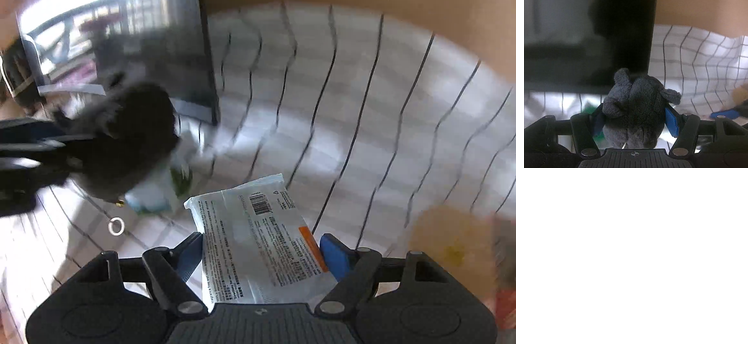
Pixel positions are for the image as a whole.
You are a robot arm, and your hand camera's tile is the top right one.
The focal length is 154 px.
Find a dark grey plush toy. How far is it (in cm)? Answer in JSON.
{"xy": [636, 109], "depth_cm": 11.7}
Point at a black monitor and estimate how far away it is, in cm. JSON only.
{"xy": [561, 5], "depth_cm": 15.7}
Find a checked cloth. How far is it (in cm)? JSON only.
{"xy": [706, 61], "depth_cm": 35.6}
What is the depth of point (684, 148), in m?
0.06
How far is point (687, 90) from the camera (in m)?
0.35
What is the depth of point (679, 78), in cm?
33.8
